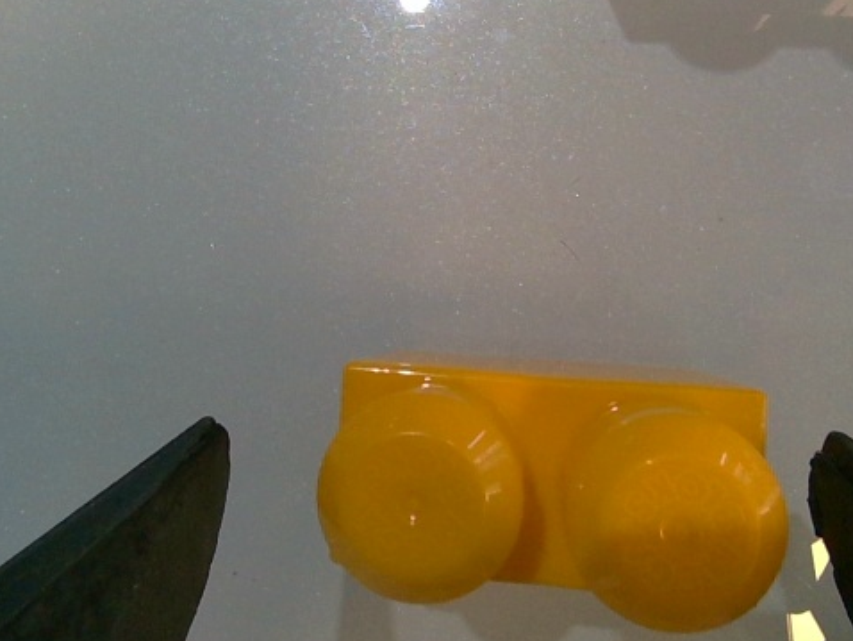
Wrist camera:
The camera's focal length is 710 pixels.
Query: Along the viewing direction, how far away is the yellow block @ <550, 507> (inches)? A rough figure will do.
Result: 4
